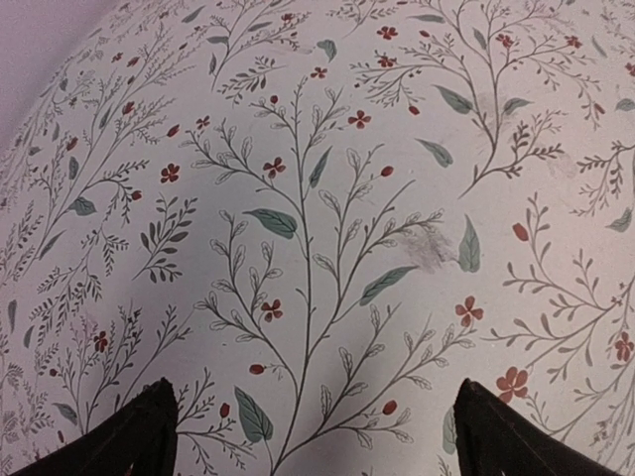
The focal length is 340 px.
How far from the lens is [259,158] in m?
0.211

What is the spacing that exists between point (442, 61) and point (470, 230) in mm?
129

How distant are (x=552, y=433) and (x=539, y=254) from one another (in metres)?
0.099

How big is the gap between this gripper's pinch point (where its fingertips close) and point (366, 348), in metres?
0.073

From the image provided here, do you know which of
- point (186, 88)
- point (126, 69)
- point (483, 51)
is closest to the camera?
point (483, 51)

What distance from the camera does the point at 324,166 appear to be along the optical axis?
7.86 inches

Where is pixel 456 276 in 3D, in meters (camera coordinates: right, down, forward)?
(0.073, 0.022, 0.164)

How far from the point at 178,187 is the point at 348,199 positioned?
0.116 m

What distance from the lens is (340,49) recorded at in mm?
232

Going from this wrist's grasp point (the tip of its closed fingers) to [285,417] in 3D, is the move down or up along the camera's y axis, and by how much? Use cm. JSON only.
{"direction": "down", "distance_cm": 4.3}

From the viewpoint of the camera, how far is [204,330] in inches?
7.09

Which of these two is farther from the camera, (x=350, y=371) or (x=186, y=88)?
(x=186, y=88)

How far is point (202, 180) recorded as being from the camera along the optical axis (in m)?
0.214

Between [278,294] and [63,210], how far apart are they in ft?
0.704

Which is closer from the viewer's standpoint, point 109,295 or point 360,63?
point 109,295

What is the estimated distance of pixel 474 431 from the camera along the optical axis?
79 mm

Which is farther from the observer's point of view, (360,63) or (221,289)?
(360,63)

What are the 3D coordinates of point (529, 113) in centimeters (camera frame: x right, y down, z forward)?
(14.3, -8.0, 18.6)

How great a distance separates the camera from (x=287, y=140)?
0.694 ft

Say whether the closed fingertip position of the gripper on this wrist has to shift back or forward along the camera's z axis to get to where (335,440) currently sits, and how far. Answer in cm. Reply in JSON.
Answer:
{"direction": "forward", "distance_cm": 5.4}

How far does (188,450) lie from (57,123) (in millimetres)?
353

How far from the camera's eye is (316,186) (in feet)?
0.644

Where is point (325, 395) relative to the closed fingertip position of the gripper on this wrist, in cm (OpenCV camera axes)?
(0.5, 3.0, 6.3)

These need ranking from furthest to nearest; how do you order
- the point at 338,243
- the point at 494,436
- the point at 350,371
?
the point at 338,243
the point at 350,371
the point at 494,436

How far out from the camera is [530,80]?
19.4 cm

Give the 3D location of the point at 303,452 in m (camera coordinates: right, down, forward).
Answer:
(-0.006, 0.112, 0.149)

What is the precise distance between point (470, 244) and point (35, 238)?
0.347 m
